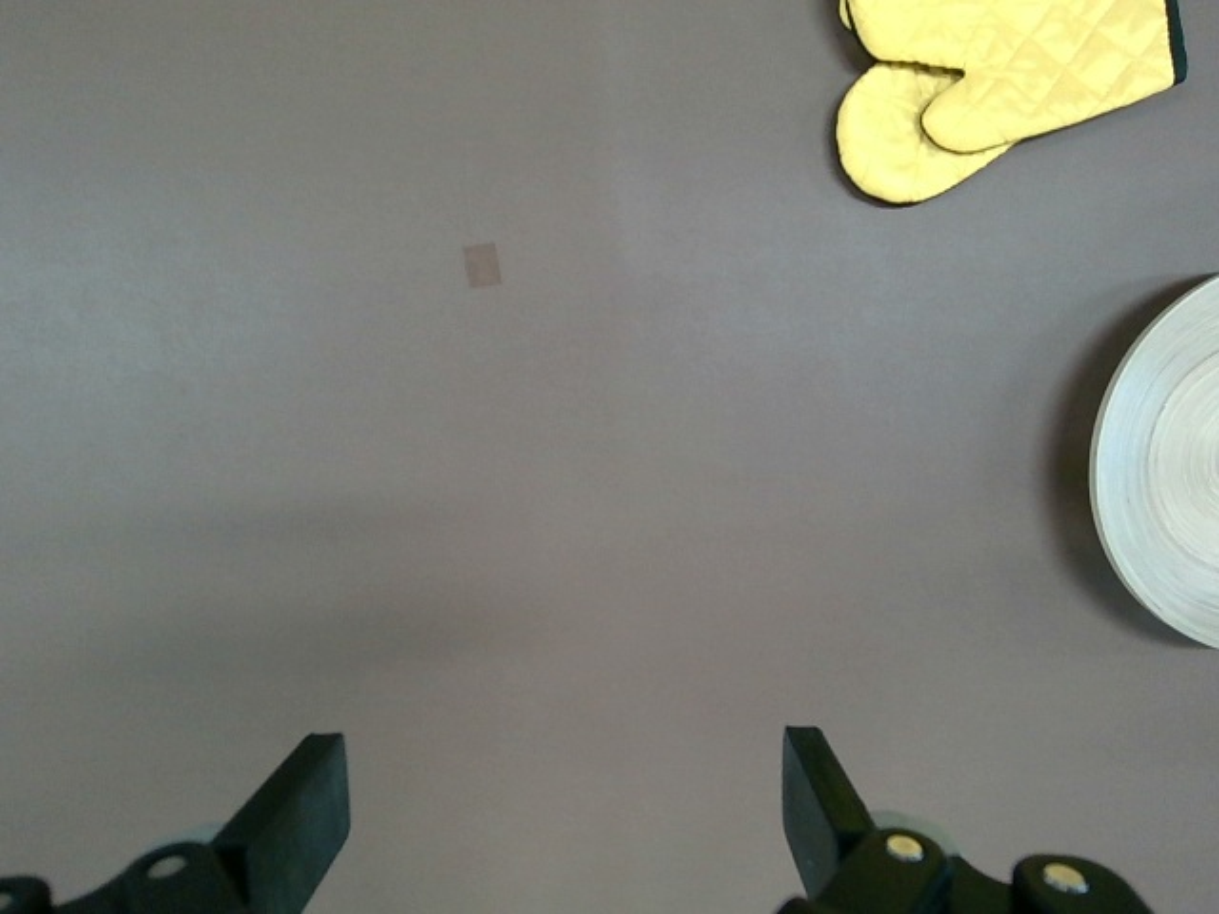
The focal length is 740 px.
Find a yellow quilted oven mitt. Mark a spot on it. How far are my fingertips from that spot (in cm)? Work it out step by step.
Where the fingertips would meet: pixel (569, 744), depth ≈ 16.4 cm
Yellow quilted oven mitt: pixel (890, 160), depth ≈ 52.1 cm
Forward = object depth - fingertip depth = 52.1 - 16.4 = 35.7 cm
Right of the fingertips ≈ 20.6 cm
Down from the fingertips ≈ -27.9 cm
Distance = √(forward² + right² + down²) = √(35.7² + 20.6² + (-27.9)²) = 49.8 cm
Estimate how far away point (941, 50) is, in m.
0.501
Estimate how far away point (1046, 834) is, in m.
0.608
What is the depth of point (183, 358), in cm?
53.2
